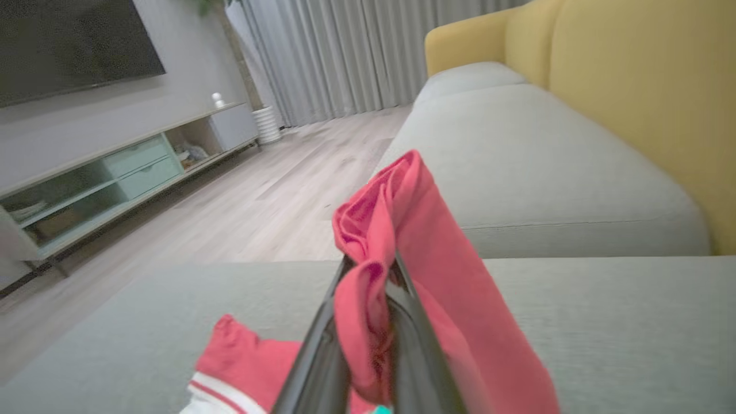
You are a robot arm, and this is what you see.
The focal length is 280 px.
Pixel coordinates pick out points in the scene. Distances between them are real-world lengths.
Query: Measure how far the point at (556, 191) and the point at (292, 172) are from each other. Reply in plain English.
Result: Straight-line distance, the point at (556, 191) to the point at (292, 172): 1857 mm.
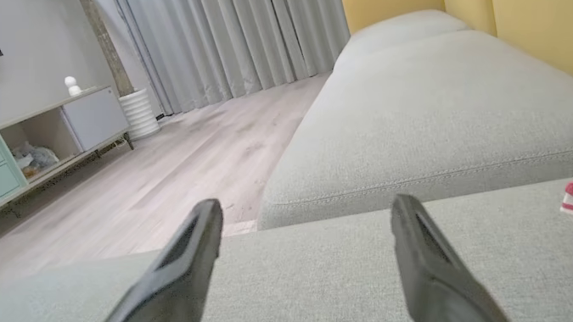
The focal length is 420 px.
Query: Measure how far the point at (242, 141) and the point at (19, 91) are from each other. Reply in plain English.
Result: Straight-line distance, the point at (242, 141) to the point at (19, 91): 1526 mm.
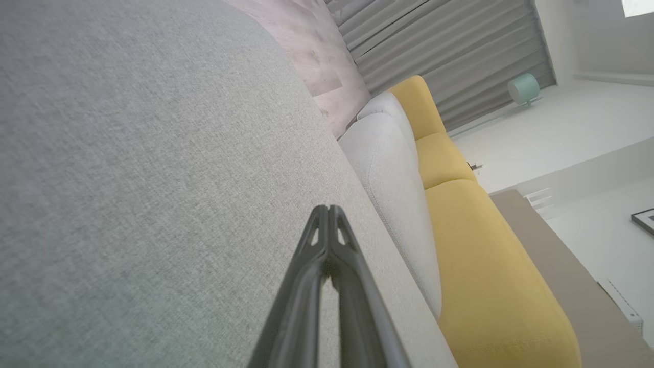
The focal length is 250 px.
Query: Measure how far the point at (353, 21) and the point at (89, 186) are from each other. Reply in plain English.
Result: Straight-line distance, the point at (353, 21) to the point at (89, 186): 3733 mm.
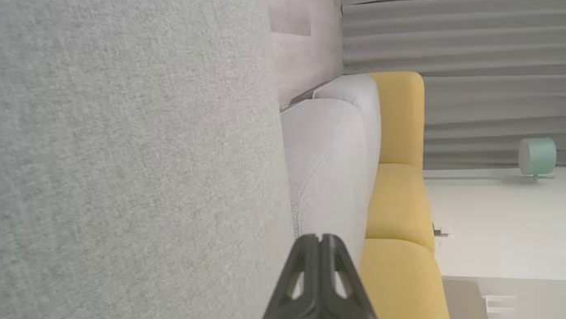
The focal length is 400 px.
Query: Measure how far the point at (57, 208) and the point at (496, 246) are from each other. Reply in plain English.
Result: Straight-line distance, the point at (57, 208) to the point at (496, 246): 2443 mm.
